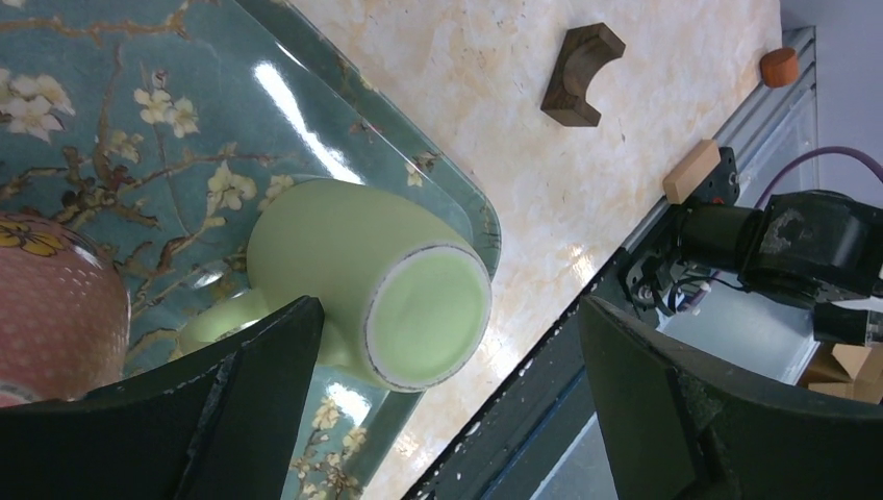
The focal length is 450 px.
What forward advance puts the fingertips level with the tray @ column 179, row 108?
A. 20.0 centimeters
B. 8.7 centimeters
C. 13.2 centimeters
B
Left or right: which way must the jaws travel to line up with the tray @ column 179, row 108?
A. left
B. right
A
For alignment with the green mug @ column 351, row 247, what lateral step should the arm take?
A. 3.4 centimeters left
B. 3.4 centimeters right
A
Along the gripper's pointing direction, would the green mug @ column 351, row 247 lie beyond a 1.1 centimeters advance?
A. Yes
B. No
A
